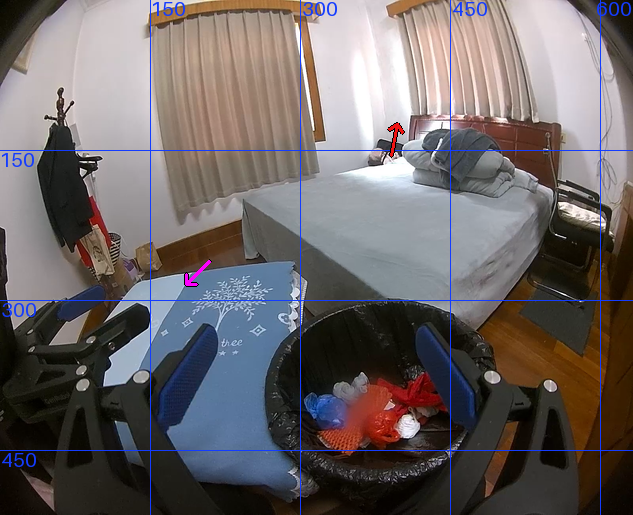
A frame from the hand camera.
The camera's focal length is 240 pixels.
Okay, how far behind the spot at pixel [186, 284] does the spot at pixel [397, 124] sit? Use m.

1.99 m

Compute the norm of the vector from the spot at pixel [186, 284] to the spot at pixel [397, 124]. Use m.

3.02 m

